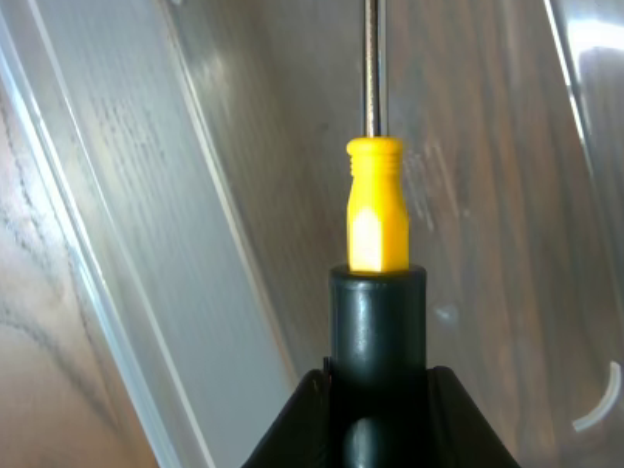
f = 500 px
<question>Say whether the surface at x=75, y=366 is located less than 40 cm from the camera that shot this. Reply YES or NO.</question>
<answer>YES</answer>
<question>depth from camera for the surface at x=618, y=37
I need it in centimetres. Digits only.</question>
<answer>20.3</answer>
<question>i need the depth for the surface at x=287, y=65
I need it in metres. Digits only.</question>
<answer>0.223</answer>
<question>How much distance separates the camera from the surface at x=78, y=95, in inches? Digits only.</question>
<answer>9.4</answer>
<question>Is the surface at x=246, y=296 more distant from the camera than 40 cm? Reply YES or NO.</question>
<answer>NO</answer>
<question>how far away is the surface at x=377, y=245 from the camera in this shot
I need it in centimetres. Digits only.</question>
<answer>9.0</answer>
